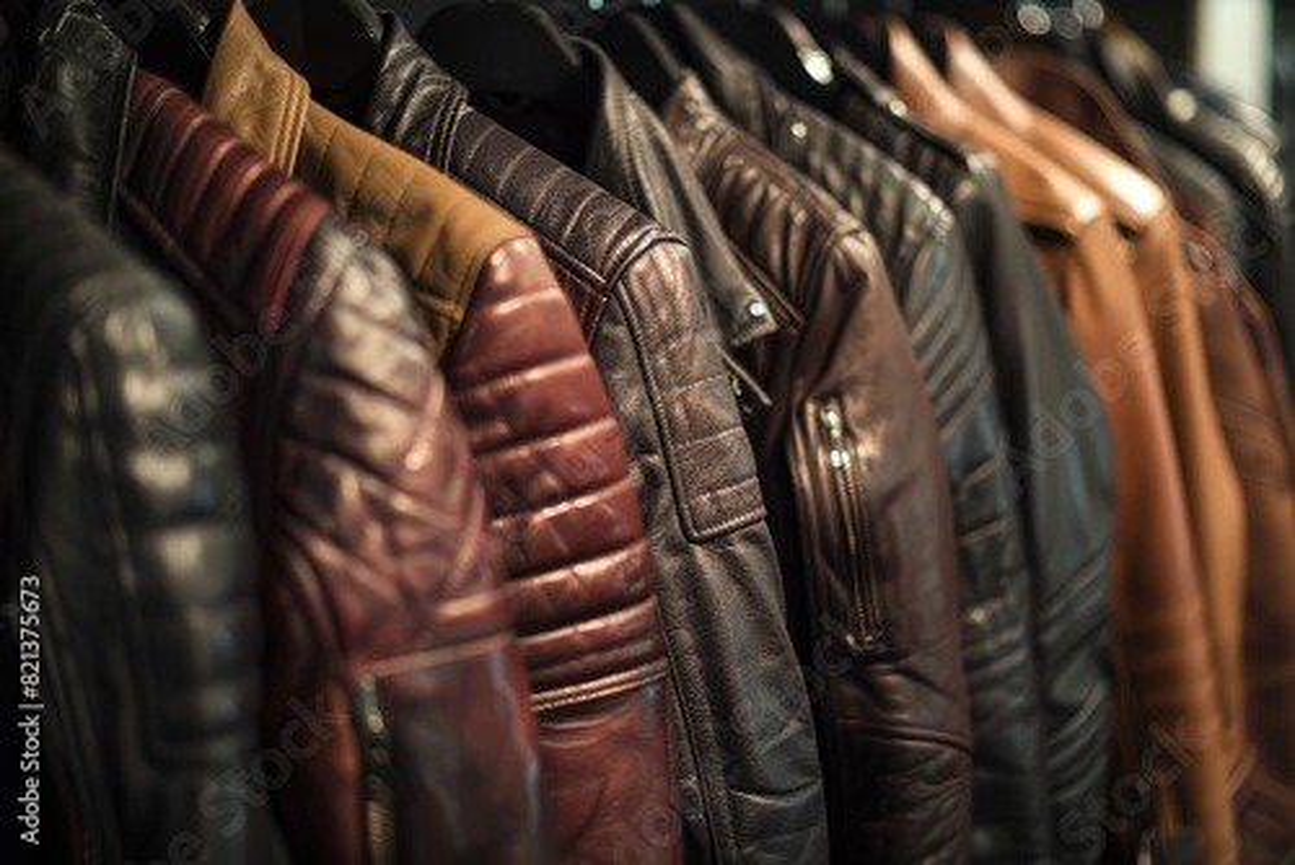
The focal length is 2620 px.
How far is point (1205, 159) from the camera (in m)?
1.964
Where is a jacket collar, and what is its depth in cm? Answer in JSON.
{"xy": [669, 198], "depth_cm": 148.9}
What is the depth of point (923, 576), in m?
1.516
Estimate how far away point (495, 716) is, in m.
1.239
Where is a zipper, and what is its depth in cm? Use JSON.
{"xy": [853, 529], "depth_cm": 150.6}
